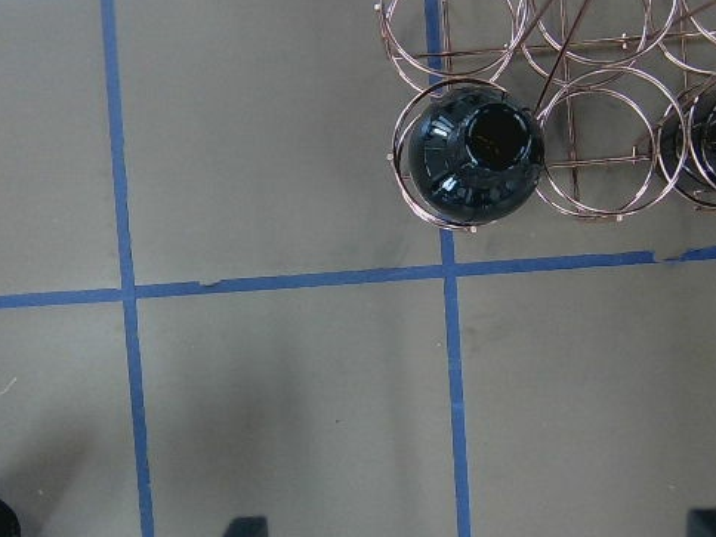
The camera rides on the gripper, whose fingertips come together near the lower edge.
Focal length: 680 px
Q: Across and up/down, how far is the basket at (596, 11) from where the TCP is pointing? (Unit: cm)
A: right: 11.7cm and up: 22.3cm
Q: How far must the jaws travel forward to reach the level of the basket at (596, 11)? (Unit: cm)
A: about 37.1cm
